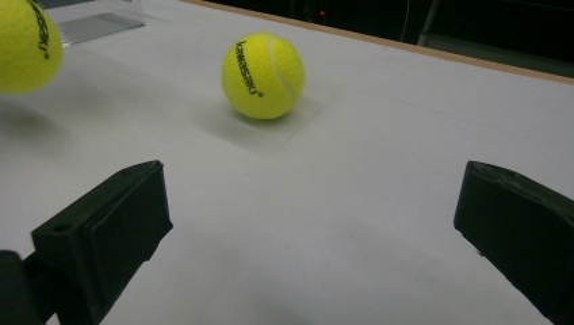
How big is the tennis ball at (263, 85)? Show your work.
Real size ≈ 6.1 cm
Edges: (263, 33), (263, 118)
Size in the image = 118 − 33 = 85 px
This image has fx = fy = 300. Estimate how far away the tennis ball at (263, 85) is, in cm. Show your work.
Distance from the camera = focal length × real size ÷ size in the image = 300 × 6.1 ÷ 85 = 21.5 cm
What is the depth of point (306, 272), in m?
0.144
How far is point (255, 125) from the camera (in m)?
0.240
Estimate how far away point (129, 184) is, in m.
0.070
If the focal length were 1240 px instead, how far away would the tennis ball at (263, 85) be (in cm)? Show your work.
Distance from the camera = focal length × real size ÷ size in the image = 1240 × 6.1 ÷ 85 = 89.0 cm
